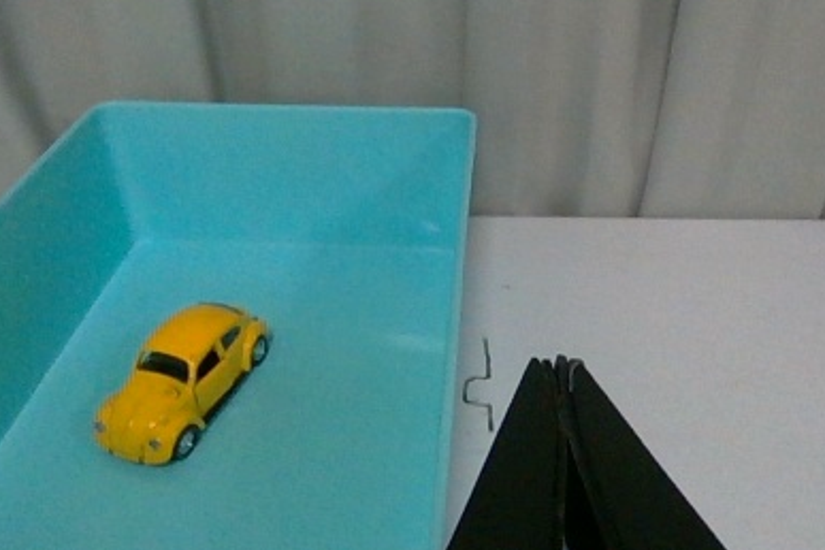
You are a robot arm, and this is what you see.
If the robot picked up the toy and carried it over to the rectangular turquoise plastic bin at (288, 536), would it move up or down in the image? down
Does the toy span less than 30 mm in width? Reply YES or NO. NO
